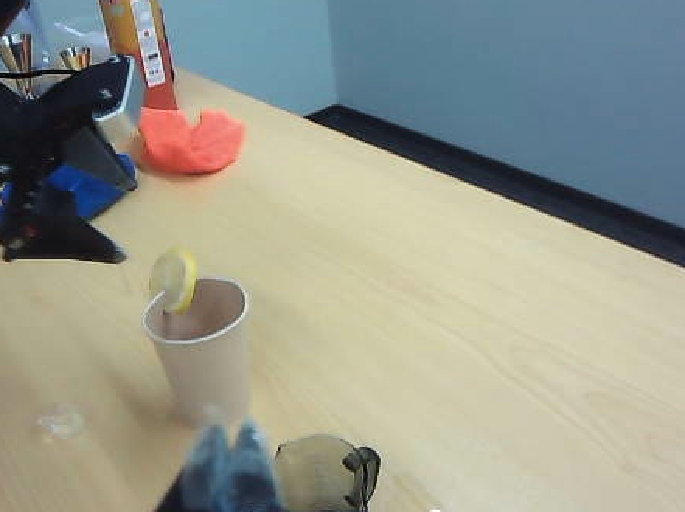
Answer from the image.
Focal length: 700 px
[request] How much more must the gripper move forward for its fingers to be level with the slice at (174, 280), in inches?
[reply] 13.5 inches more.
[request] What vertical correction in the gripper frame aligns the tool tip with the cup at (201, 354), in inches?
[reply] In gripper coordinates, the vertical correction needed to align with the cup at (201, 354) is 11.2 inches down.
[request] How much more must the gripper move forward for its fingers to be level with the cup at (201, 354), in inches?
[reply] 11.1 inches more.
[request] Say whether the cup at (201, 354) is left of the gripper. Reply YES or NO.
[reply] YES
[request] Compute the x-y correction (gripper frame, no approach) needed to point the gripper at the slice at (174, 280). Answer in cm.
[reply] It's 9.2 centimetres to the left and 27.0 centimetres down.
